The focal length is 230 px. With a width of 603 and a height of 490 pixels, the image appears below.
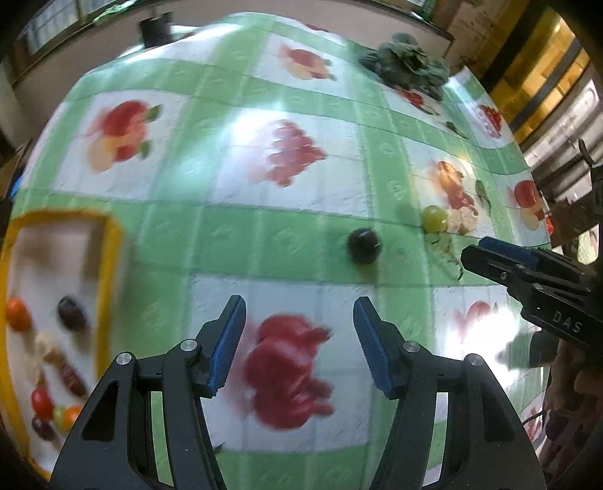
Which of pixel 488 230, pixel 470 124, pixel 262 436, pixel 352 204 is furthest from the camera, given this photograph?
pixel 470 124

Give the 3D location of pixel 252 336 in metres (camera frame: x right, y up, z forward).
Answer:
(-0.033, -0.064, 0.153)

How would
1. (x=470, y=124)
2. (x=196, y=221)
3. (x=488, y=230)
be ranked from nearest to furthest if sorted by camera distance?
(x=196, y=221) → (x=488, y=230) → (x=470, y=124)

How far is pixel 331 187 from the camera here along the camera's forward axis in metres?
0.21

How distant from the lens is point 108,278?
0.372 feet

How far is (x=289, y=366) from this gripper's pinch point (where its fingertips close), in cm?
5.4

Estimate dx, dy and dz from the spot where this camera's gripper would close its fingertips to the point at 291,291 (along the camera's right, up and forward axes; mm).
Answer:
(-5, 2, 38)

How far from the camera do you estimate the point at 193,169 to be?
19.3 cm

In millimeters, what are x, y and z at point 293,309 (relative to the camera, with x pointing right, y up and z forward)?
(-4, -46, 164)

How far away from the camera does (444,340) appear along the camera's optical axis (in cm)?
17.1

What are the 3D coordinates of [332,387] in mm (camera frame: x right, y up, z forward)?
(25, -104, 147)

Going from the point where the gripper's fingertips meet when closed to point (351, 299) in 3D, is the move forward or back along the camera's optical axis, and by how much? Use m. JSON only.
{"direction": "forward", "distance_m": 0.043}

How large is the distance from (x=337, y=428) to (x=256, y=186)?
211mm

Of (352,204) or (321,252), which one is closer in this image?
(321,252)

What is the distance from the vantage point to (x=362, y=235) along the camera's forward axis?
0.17 m

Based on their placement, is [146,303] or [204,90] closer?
[146,303]

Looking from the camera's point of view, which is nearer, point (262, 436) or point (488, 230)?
point (262, 436)

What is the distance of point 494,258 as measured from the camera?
0.386 feet

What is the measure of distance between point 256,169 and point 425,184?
189mm

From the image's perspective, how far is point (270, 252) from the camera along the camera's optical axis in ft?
0.58

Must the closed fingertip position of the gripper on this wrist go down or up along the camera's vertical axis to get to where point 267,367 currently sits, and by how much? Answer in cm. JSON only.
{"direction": "down", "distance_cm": 5.0}

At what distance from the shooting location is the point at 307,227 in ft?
0.62

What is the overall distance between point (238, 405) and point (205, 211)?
15.4cm

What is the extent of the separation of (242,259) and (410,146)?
0.25 metres

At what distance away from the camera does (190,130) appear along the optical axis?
0.673ft

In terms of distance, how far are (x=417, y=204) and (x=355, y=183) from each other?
2.85 inches

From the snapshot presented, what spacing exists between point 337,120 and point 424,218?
0.15 meters
